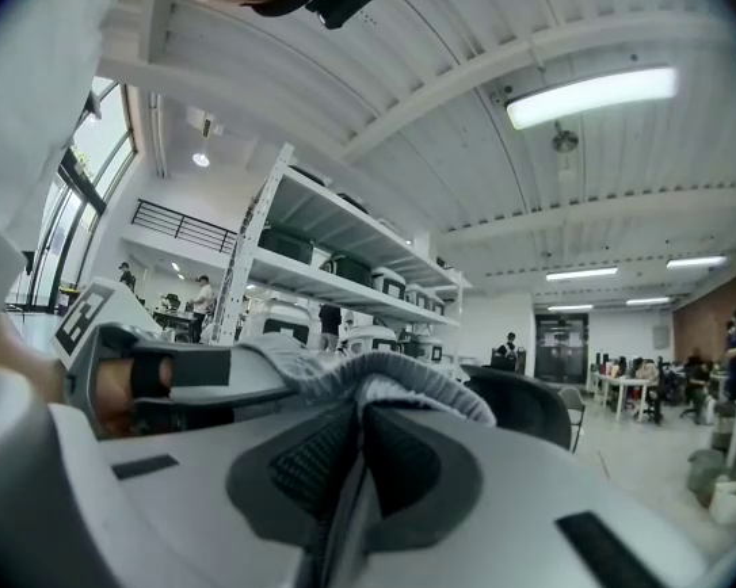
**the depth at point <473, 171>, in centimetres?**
Its depth is about 174.2 cm.

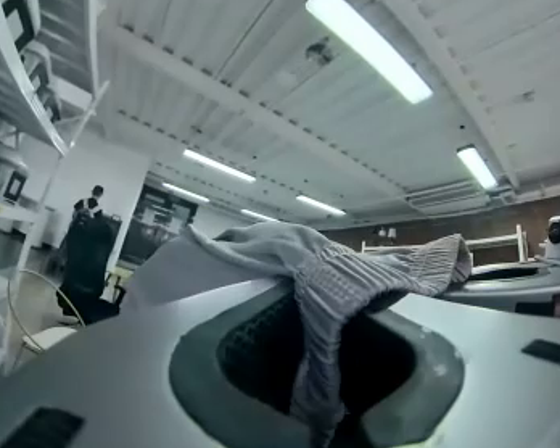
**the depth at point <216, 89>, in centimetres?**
Its depth is about 230.0 cm.

